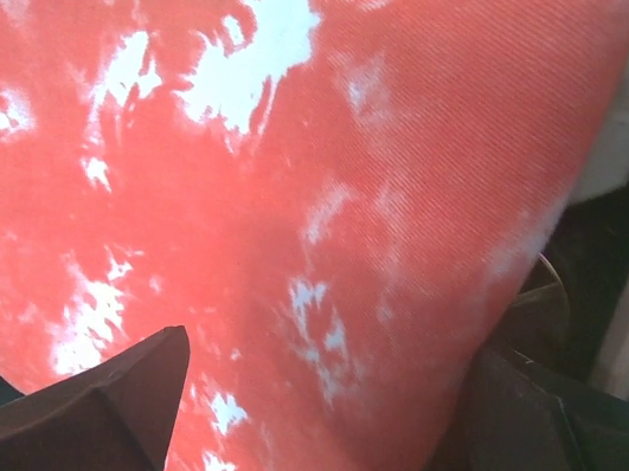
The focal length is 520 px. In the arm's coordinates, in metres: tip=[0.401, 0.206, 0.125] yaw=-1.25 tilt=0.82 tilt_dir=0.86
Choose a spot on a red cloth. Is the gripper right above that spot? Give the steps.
Red cloth: at (284, 154)
Going straight down, the gripper lands at: (319, 337)
Offset right in the picture: about -0.015 m
Offset up in the picture: about 0.052 m
Picture right, in the arm's axes = (cos(yaw), sin(yaw)) = (cos(-1.25), sin(-1.25)) = (0.315, -0.949)
Picture up, in the arm's axes = (-sin(yaw), cos(yaw)) = (0.949, 0.315)
Move = offset right * picture right + offset up * picture up = -0.015 * (0.315, -0.949) + 0.052 * (0.949, 0.315) = (0.045, 0.031) m
Goal = tip + move = (0.401, 0.206) + (0.045, 0.031) = (0.446, 0.237) m
Length of the move = sqrt(0.045^2 + 0.031^2) = 0.055 m
Lined up (within 0.02 m)? 0.055 >= 0.02, so no
